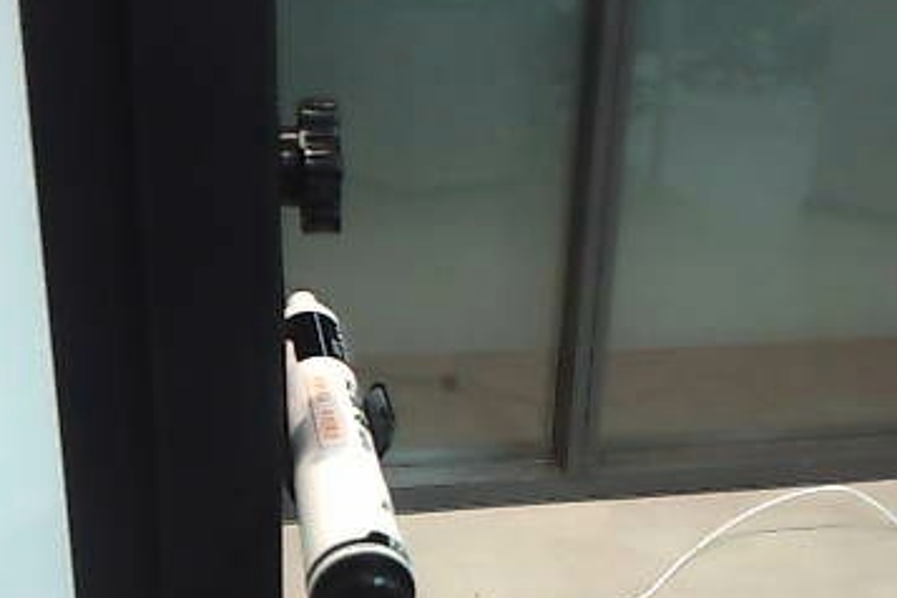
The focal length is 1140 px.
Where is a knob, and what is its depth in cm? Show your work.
Location: (307, 144)
Edge pixels: (310, 99), (310, 232)
Size in the image = 232 - 99 = 133 px
Physical size: about 2.1 cm
Distance = focal length * physical size / size in the image = 1140 * 2.1 / 133 = 18.0 cm
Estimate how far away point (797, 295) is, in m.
1.97
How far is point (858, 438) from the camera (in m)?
2.13
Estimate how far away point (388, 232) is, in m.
1.76
